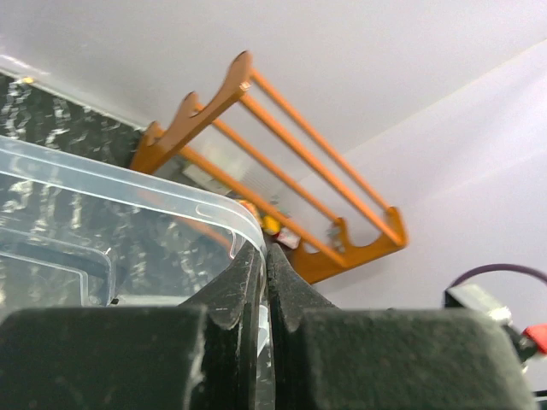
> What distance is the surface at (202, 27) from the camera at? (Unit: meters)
About 0.573 meters
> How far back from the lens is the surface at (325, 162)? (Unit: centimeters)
About 63.7 centimeters
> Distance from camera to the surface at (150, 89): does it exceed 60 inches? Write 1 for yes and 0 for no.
0
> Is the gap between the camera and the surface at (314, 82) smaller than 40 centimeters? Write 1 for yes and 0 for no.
0
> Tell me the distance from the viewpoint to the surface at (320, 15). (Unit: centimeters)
About 60.7 centimeters
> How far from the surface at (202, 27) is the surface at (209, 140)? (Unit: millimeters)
About 192 millimeters
